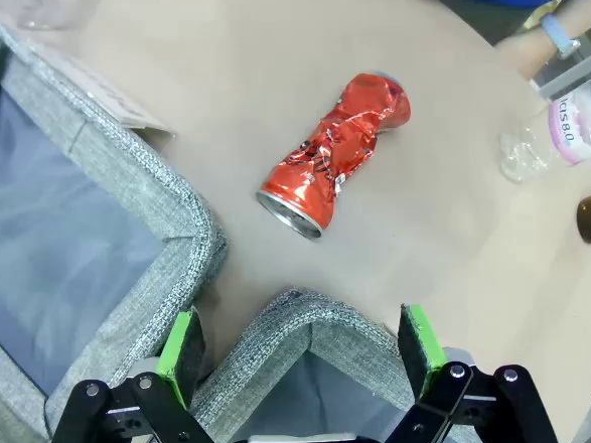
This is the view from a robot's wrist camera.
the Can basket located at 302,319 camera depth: 16 cm
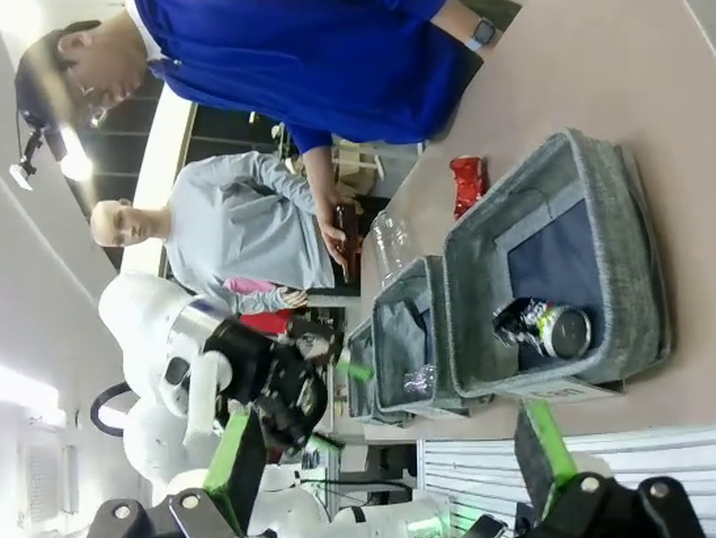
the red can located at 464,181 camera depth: 70 cm
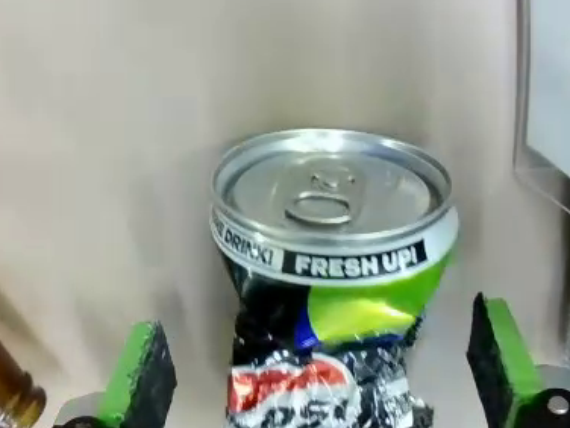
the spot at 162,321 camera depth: 18 cm
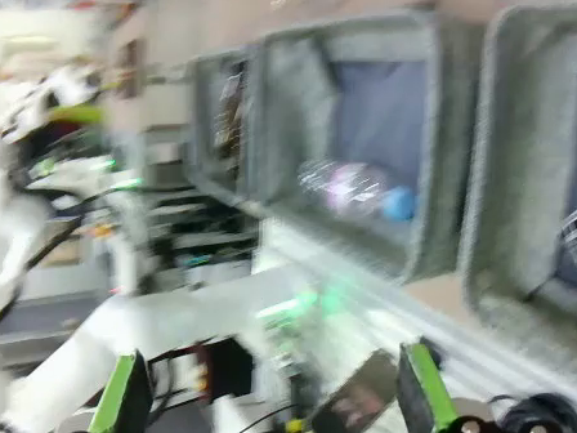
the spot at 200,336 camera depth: 87 cm
